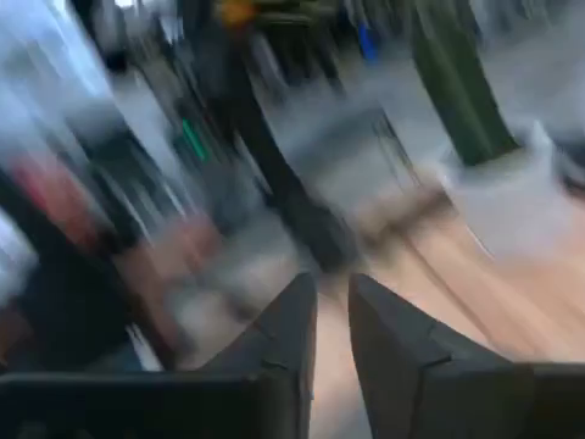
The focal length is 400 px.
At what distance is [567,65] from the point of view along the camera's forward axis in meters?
2.852

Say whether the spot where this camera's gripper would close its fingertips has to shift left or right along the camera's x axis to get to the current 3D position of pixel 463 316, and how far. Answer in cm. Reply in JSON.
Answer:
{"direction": "right", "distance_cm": 21.1}

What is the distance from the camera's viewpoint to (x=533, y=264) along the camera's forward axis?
0.517m

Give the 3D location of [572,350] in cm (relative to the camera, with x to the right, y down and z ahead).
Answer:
(28.9, 13.5, 40.0)

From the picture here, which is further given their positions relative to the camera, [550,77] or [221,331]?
[550,77]

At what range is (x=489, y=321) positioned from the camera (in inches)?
19.01

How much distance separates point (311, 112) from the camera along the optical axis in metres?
3.497

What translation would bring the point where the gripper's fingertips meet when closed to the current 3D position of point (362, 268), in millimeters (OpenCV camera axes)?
(115, 70, 605)

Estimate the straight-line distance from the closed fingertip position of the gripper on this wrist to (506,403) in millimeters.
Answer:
69

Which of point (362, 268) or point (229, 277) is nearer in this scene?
point (362, 268)

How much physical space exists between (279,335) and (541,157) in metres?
0.519

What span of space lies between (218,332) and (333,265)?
25.3cm

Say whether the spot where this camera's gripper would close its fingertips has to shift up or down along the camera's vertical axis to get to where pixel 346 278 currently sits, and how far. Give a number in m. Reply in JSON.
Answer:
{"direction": "down", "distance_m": 0.087}

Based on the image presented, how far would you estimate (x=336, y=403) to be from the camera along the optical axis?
0.505 m

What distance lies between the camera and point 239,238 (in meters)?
1.105

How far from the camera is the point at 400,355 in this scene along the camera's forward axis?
0.068 m

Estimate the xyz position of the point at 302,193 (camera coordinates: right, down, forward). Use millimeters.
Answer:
(18, -44, 674)

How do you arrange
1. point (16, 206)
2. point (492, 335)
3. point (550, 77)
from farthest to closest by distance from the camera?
1. point (550, 77)
2. point (16, 206)
3. point (492, 335)

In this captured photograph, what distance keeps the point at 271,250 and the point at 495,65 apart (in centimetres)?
362.3

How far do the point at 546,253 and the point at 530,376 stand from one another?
57.5cm

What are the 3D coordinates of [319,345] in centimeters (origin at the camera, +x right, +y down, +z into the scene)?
(4.3, 19.5, 61.1)

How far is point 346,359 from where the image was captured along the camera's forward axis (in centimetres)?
55.7

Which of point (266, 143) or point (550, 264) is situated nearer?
point (550, 264)

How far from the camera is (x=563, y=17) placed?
11.926 feet

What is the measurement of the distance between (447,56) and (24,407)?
50.4cm

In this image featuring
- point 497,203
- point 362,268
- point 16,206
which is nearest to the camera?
point 497,203

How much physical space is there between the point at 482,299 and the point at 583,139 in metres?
2.093
